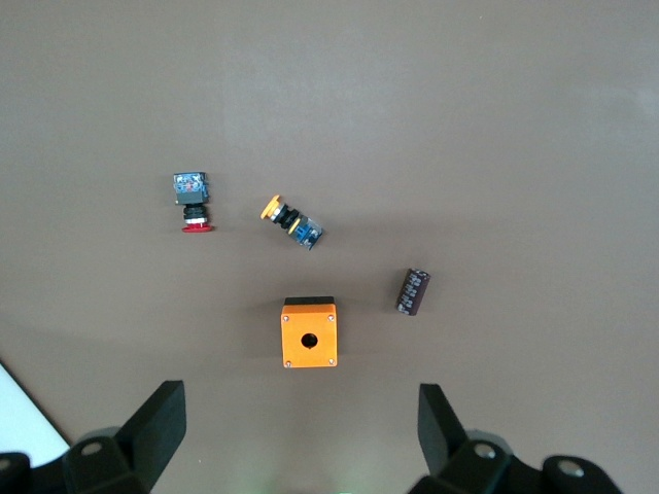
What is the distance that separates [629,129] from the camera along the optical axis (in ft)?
1.761

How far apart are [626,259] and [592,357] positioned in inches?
6.35

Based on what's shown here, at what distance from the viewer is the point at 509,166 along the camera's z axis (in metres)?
0.543

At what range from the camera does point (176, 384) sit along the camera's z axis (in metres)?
0.152

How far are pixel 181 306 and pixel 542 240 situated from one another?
52.9 cm

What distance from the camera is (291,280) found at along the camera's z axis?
1.877ft

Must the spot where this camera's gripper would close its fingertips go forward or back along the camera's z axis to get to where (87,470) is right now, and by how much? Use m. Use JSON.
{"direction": "back", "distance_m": 0.064}

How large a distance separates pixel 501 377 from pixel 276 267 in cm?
39.2

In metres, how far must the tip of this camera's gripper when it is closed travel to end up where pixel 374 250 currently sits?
0.412

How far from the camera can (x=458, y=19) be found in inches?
19.53

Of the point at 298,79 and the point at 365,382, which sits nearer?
the point at 298,79

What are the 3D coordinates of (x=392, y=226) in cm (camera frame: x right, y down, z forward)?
(8.5, -3.0, 55.8)

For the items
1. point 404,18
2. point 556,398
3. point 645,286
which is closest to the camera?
point 404,18

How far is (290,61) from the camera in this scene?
0.501 m

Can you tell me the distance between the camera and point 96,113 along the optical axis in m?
0.508

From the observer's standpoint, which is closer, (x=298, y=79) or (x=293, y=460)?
(x=298, y=79)

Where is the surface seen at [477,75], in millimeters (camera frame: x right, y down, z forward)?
(188, -224, 513)

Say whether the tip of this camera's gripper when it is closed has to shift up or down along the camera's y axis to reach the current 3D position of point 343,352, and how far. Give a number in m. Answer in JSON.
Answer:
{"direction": "down", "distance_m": 0.097}

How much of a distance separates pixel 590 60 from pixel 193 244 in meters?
0.583

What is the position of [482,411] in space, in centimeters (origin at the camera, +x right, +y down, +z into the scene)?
(24.1, 26.2, 63.6)

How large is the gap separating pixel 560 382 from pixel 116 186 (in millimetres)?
723

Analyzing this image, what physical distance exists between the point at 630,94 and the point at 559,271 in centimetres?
25.4

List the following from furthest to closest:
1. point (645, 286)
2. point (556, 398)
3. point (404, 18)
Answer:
point (556, 398) > point (645, 286) > point (404, 18)

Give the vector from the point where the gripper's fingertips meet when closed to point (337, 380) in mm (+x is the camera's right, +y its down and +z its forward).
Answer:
(19, 144, 450)

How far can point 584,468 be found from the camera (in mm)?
94

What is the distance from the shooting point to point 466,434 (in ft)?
0.389
